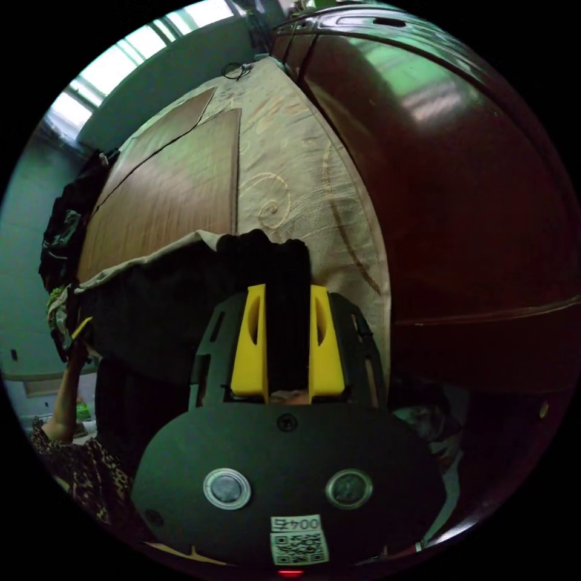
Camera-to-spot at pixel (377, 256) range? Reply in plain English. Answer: The camera is 6 inches from the spot at pixel (377, 256).
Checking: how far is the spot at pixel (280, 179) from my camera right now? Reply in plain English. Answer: Roughly 8 inches from the viewpoint.
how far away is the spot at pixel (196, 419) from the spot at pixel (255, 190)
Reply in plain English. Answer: approx 11 inches
